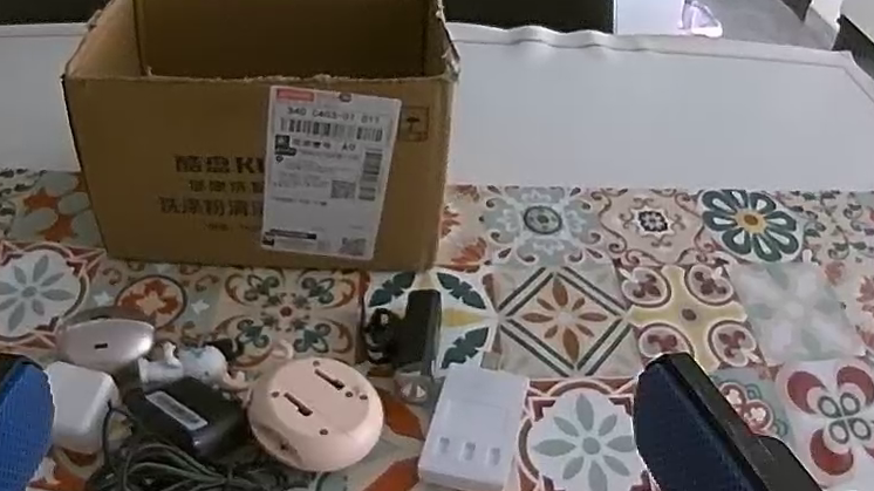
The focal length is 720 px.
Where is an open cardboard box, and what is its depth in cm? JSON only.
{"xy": [268, 123], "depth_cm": 41.3}
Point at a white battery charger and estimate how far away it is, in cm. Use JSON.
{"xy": [473, 445], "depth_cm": 35.7}
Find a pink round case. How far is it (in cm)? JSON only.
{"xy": [315, 410], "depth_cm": 35.5}
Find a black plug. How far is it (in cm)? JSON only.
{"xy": [412, 331], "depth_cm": 41.1}
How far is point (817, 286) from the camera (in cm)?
45.7
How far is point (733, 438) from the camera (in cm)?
8.1
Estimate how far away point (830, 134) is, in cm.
62.5
